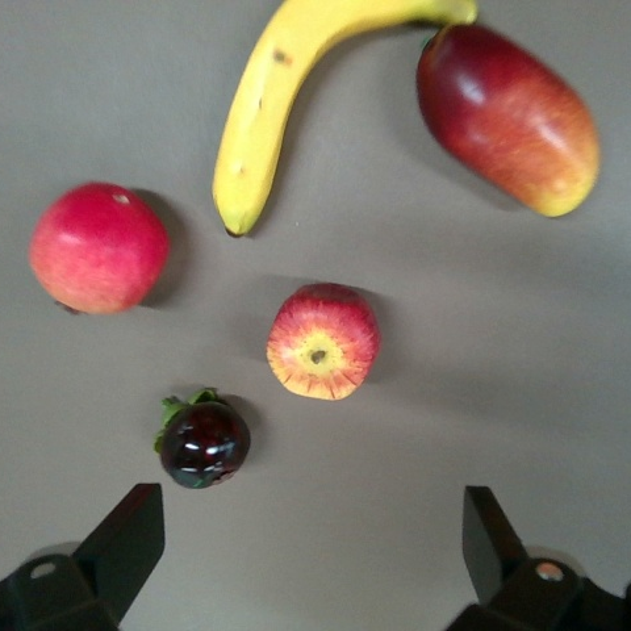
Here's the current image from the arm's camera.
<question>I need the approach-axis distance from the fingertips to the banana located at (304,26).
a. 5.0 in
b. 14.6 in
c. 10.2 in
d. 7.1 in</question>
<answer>a</answer>
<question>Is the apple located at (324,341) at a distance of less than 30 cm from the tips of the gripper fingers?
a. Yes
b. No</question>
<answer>a</answer>
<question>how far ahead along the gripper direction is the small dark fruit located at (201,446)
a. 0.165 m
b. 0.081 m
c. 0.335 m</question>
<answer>a</answer>
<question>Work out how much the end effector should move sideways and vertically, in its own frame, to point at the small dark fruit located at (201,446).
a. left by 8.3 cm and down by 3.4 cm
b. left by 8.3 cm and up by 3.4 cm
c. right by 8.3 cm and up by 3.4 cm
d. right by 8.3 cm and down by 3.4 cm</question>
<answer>a</answer>
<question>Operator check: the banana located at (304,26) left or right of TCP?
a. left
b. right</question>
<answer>a</answer>
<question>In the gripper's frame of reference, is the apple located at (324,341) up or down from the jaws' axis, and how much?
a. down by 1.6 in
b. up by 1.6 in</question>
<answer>b</answer>
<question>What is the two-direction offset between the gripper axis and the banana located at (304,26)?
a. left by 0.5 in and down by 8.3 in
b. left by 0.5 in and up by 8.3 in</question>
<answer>b</answer>
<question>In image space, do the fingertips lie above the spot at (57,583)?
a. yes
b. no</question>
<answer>a</answer>
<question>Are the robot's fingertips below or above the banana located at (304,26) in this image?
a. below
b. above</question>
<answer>a</answer>
